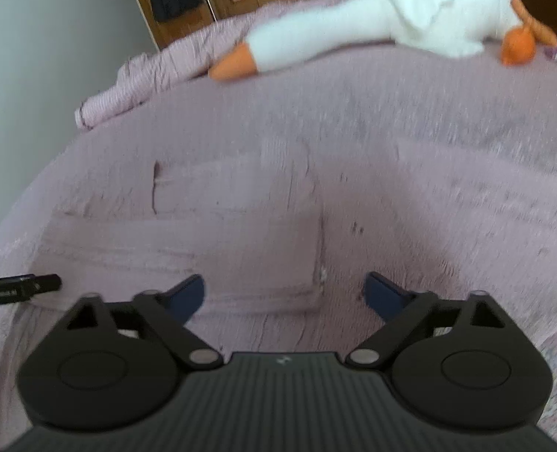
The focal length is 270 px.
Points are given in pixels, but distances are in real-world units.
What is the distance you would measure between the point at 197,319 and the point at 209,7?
10.110 feet

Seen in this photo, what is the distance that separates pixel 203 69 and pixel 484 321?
0.93 meters

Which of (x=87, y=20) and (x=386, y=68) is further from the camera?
(x=87, y=20)

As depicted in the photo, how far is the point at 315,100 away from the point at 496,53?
0.50 m

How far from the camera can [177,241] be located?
0.23 meters

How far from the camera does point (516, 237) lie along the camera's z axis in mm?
132

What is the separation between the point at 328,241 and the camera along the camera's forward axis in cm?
18.3

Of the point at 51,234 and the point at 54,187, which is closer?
the point at 51,234

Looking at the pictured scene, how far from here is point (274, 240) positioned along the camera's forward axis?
0.20 metres

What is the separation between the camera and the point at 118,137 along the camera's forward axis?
57.4 centimetres

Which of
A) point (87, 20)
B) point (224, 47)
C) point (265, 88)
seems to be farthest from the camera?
point (87, 20)

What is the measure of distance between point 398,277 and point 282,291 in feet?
0.23

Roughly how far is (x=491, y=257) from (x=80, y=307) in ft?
0.68

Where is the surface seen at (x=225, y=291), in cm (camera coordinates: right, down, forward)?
(-3.6, 4.5, 18.0)

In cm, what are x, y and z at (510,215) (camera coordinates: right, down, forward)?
(16.6, -0.5, 14.5)

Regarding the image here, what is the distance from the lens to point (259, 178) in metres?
0.26

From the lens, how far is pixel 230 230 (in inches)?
8.69

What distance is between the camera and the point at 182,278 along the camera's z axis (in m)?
0.20

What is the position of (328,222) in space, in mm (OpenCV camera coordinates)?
(35, -2, 195)

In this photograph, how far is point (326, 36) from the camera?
0.50 meters

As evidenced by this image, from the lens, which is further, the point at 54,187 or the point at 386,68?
the point at 54,187

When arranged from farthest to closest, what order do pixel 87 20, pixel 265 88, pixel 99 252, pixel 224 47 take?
pixel 87 20 > pixel 224 47 > pixel 265 88 > pixel 99 252

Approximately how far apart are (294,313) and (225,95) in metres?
0.49
